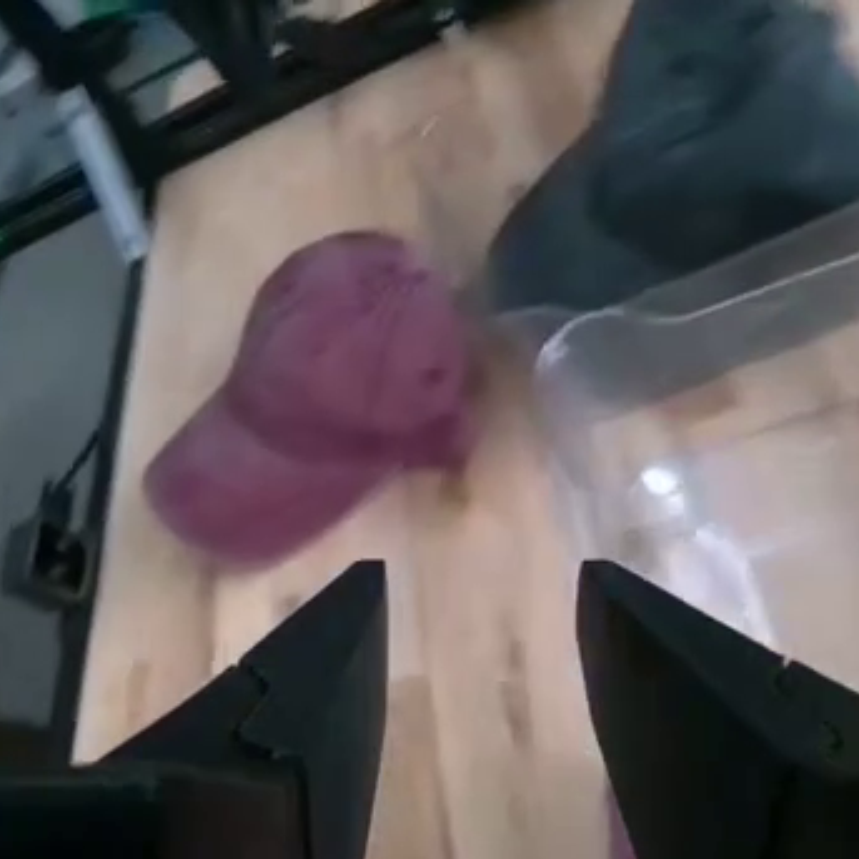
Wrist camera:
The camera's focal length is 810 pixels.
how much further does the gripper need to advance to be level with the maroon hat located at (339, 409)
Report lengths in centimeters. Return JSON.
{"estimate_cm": 31.5}
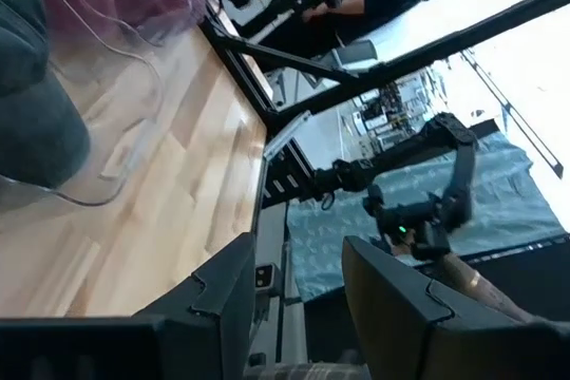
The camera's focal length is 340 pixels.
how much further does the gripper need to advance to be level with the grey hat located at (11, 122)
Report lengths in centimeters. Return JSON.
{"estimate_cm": 13.9}
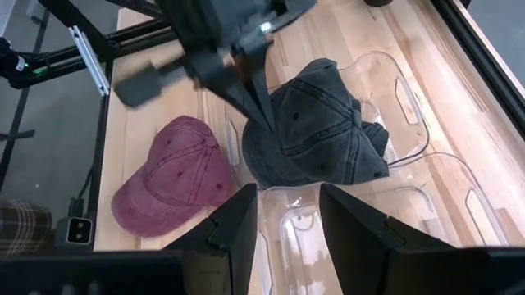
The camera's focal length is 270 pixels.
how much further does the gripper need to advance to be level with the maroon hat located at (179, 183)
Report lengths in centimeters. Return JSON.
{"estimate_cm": 26.6}
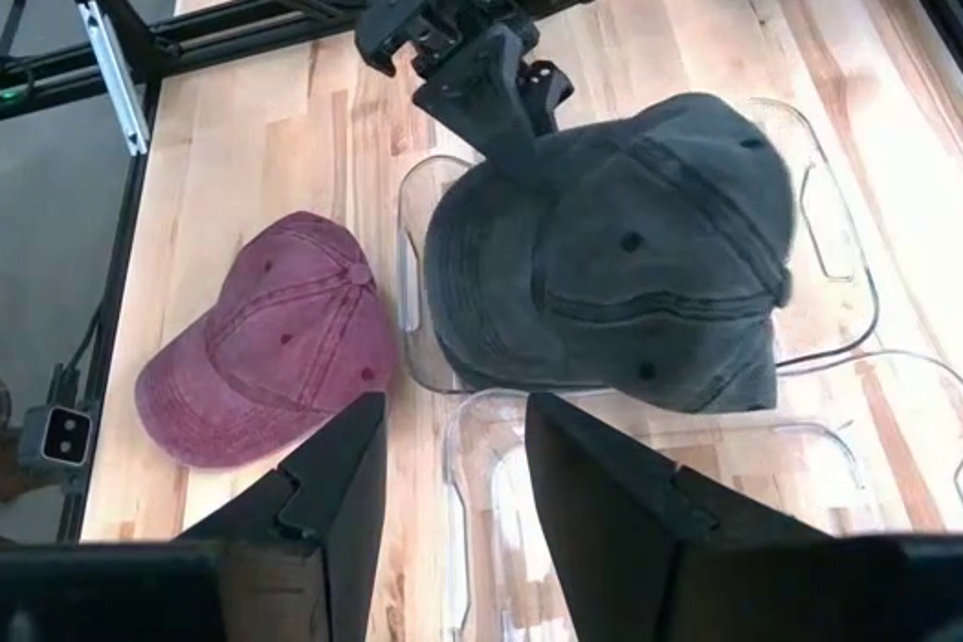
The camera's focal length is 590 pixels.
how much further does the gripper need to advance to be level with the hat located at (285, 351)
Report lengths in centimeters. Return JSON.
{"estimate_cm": 28.6}
